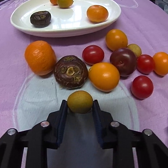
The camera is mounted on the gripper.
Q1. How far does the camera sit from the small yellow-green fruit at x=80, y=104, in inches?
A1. ~4.2 in.

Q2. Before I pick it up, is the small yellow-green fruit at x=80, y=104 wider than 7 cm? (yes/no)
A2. No.

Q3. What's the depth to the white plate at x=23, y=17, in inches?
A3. ~8.7 in.

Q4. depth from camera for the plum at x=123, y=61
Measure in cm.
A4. ~12.7 cm.

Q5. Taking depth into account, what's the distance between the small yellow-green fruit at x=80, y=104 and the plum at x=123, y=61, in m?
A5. ~0.073 m.

